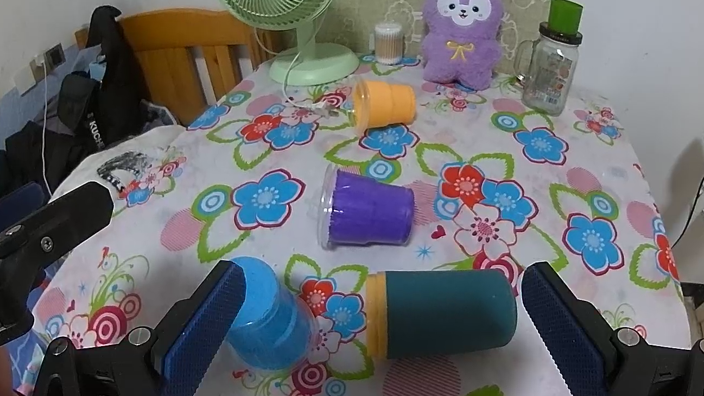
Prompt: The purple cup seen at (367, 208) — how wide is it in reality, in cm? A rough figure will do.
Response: Approximately 8 centimeters.

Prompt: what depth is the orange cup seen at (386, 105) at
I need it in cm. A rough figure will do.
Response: Approximately 42 centimeters.

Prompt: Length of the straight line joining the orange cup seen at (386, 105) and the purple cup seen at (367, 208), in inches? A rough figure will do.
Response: Approximately 7 inches.

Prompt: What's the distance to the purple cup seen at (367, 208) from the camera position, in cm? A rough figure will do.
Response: Approximately 28 centimeters.

